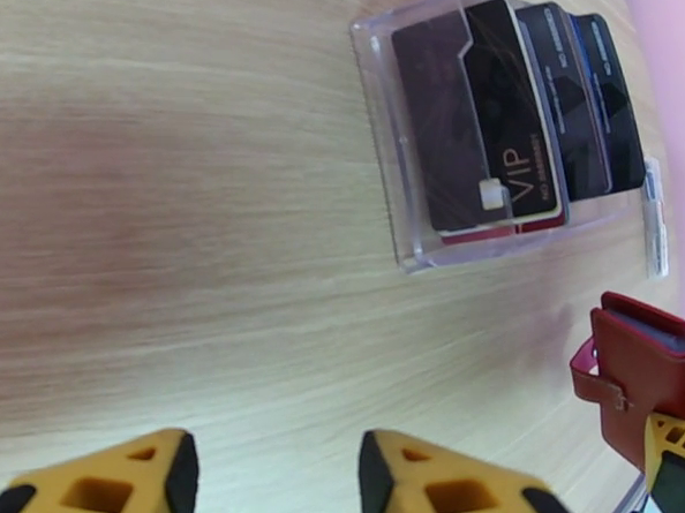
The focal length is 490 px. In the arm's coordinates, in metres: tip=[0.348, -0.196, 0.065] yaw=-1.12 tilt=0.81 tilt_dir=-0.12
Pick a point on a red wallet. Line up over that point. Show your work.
Red wallet: at (644, 351)
Where the gripper would land: (186, 398)
Offset right in the image: about 0.180 m
Offset up in the image: about -0.002 m
Image right, in the arm's axes = (cos(yaw), sin(yaw)) = (cos(-1.12), sin(-1.12)) = (0.436, -0.900)
Image up, in the arm's axes = (-sin(yaw), cos(yaw)) = (0.900, 0.436)
Move = offset right * image right + offset up * image up = 0.180 * (0.436, -0.900) + (-0.002) * (0.900, 0.436) = (0.077, -0.163) m
Goal = tip + move = (0.348, -0.196) + (0.077, -0.163) = (0.425, -0.359) m
Length of the move = sqrt(0.077^2 + (-0.163)^2) = 0.180 m
Already lined up (within 0.02 m)? 0.180 >= 0.02, so no
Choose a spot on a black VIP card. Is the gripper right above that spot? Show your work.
Black VIP card: at (579, 137)
Where the gripper would land: (186, 398)
Offset right in the image: about 0.139 m
Offset up in the image: about 0.092 m
Image right, in the arm's axes = (cos(yaw), sin(yaw)) = (cos(-1.12), sin(-1.12)) = (0.436, -0.900)
Image up, in the arm's axes = (-sin(yaw), cos(yaw)) = (0.900, 0.436)
Move = offset right * image right + offset up * image up = 0.139 * (0.436, -0.900) + 0.092 * (0.900, 0.436) = (0.143, -0.085) m
Goal = tip + move = (0.348, -0.196) + (0.143, -0.085) = (0.491, -0.281) m
Length of the move = sqrt(0.143^2 + (-0.085)^2) = 0.166 m
Lined up (within 0.02 m)? 0.166 >= 0.02, so no
